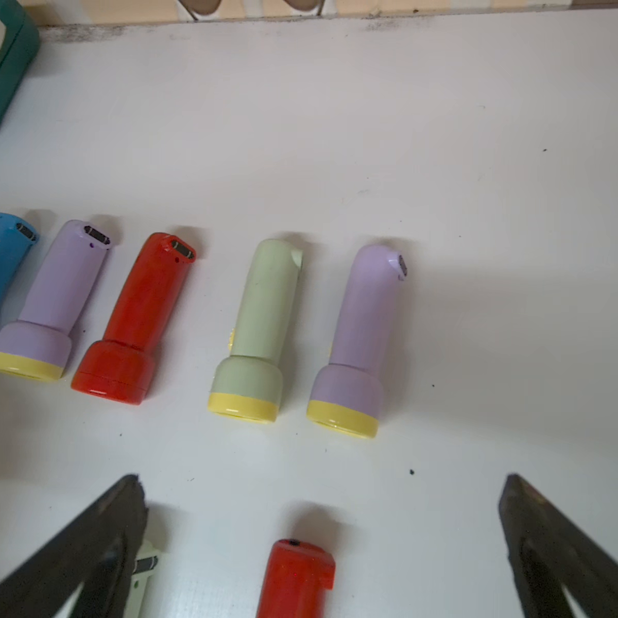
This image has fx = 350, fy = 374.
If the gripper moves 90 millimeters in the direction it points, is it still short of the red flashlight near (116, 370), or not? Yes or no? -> yes
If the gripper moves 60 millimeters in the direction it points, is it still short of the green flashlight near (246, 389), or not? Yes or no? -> yes
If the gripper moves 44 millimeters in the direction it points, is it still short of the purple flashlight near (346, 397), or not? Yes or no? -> yes
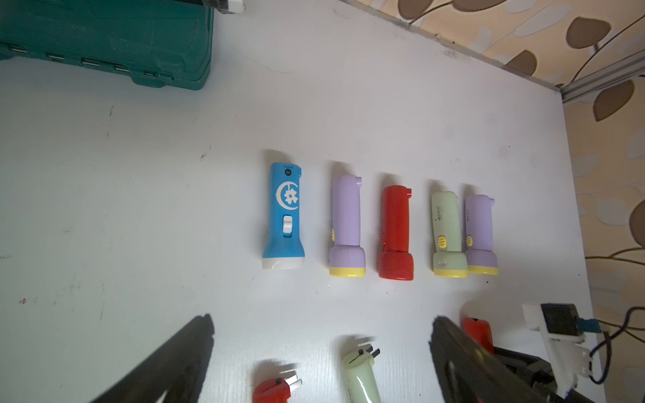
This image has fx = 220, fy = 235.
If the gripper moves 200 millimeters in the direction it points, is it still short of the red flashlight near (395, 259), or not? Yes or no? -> no
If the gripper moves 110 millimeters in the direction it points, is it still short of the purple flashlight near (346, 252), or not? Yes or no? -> yes
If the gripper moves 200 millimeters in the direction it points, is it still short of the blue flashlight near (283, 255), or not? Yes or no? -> no
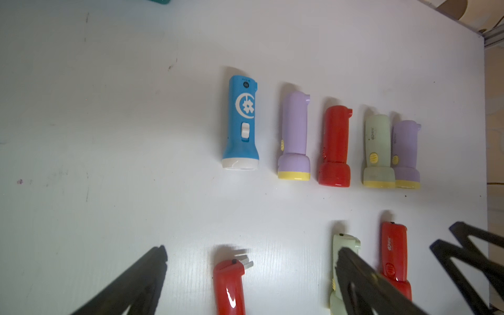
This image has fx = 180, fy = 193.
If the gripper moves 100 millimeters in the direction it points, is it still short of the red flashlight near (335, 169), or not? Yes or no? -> yes
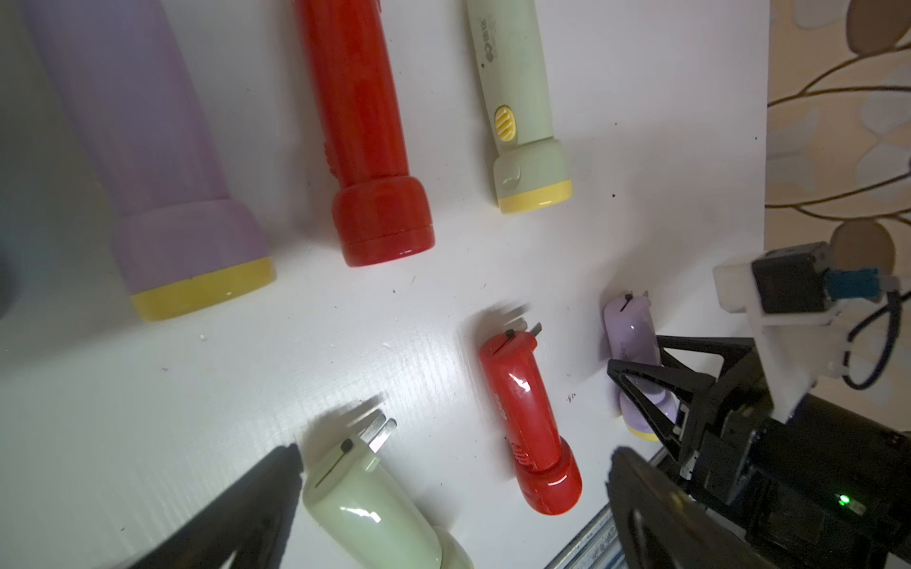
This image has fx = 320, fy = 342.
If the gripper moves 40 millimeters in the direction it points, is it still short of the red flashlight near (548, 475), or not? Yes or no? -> yes
